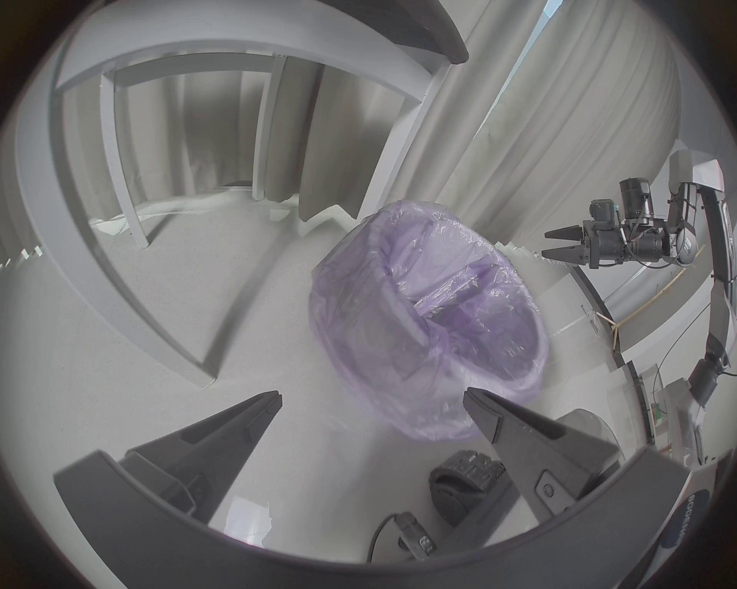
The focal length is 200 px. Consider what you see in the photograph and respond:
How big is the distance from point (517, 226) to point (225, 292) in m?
1.103

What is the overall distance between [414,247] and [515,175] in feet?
2.440

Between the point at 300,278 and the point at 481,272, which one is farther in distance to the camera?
the point at 300,278

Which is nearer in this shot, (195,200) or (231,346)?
(231,346)

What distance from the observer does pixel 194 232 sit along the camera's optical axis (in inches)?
14.29

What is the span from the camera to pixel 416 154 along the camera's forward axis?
0.447m

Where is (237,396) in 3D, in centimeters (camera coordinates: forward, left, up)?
(23.9, 19.1, -14.8)

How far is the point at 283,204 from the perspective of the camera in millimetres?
520

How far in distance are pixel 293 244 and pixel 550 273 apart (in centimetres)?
168.2

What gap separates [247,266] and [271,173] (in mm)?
247

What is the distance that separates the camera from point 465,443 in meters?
0.282

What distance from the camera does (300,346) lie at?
32.0 centimetres

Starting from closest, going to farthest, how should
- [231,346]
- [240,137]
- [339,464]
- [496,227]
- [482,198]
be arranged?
[339,464] < [231,346] < [240,137] < [482,198] < [496,227]

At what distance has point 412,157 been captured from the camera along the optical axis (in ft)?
1.495

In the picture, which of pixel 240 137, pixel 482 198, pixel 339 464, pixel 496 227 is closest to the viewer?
pixel 339 464

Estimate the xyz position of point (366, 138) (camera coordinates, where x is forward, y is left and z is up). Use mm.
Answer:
(404, 4, 381)

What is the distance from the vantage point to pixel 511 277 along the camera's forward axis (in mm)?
231

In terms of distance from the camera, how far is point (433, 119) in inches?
14.70

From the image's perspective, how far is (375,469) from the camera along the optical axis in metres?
0.233

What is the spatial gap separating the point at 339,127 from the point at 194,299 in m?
0.461

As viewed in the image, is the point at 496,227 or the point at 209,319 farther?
the point at 496,227

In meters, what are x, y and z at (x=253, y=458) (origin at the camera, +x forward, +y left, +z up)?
(0.196, 0.155, -0.221)

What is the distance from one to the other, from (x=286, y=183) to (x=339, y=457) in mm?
589
